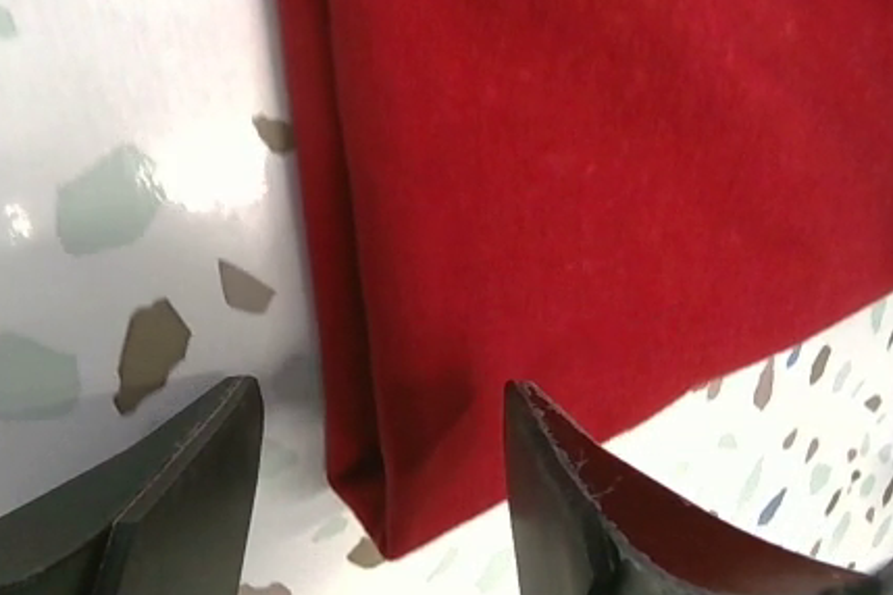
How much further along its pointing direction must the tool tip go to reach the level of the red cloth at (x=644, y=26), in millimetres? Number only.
61

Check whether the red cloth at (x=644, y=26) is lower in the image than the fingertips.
no

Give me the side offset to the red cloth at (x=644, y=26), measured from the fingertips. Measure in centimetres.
right by 5.2

